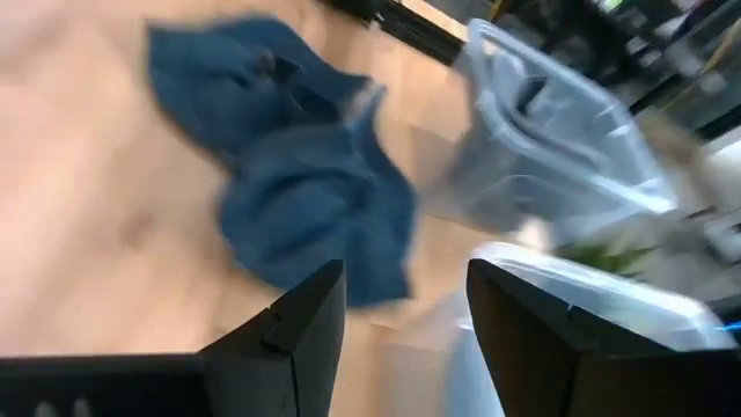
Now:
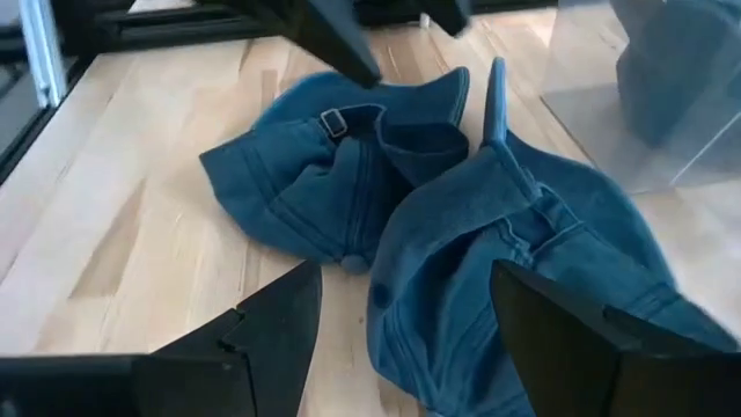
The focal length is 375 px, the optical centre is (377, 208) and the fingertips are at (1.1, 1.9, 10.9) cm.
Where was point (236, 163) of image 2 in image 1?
[176, 45]
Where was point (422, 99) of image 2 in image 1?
[334, 81]
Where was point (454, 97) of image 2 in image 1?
[351, 89]
